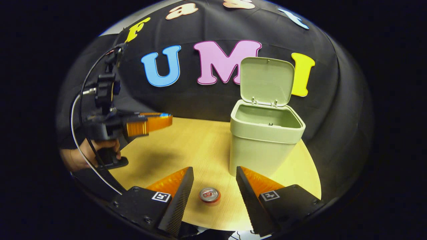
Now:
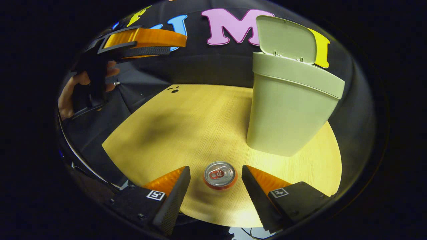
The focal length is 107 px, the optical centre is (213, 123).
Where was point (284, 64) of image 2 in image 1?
[252, 128]
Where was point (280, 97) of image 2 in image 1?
[249, 148]
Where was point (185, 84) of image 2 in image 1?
[176, 118]
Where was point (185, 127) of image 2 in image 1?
[179, 161]
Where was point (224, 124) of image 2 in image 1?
[211, 159]
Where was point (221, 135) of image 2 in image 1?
[209, 168]
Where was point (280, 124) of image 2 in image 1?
[251, 163]
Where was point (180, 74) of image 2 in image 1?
[172, 108]
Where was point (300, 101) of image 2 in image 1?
[264, 149]
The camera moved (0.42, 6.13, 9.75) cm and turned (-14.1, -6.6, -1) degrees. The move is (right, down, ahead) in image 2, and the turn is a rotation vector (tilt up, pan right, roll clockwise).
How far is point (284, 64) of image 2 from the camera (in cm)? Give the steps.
Match in image 1: (252, 128)
Lens distortion: too large to triangulate
Depth ≈ 11.0 cm
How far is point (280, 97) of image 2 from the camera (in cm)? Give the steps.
Match in image 1: (249, 148)
Lens distortion: too large to triangulate
Depth ≈ 15.5 cm
